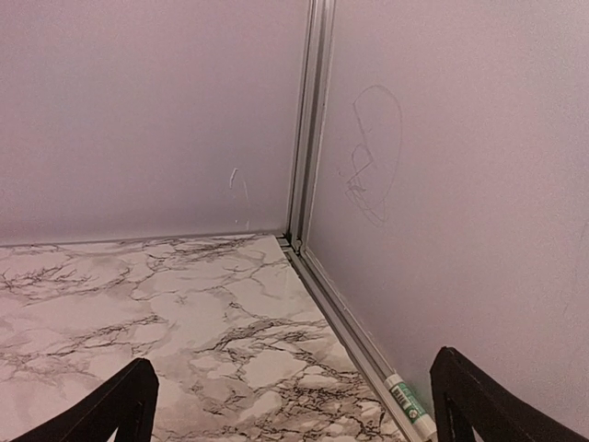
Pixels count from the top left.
### Q: in the end effector's frame, how should the end effector translate to align with the white-and-green stick at (409, 405)?
right by 121 mm; down by 193 mm

### Determine if the end effector, advanced 40 mm along its pointing direction, would still be short of the white-and-green stick at (409, 405). True or false?
true

